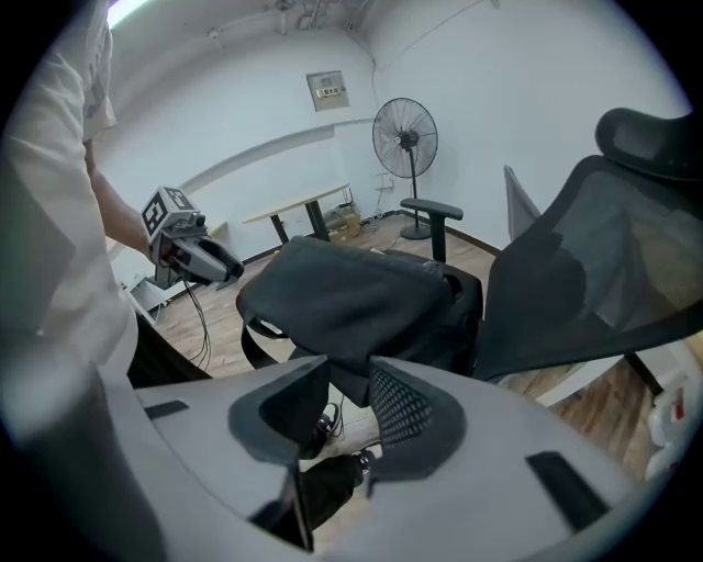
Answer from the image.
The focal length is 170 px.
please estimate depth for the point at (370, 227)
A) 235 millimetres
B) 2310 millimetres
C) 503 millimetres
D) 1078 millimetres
B)
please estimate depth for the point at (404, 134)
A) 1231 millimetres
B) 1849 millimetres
A)
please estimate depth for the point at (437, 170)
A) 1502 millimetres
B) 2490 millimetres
A)
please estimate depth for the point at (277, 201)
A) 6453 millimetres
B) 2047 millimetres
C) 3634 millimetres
B)
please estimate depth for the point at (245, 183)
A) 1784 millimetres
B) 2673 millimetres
A)
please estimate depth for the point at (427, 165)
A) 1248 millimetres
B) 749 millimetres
A)
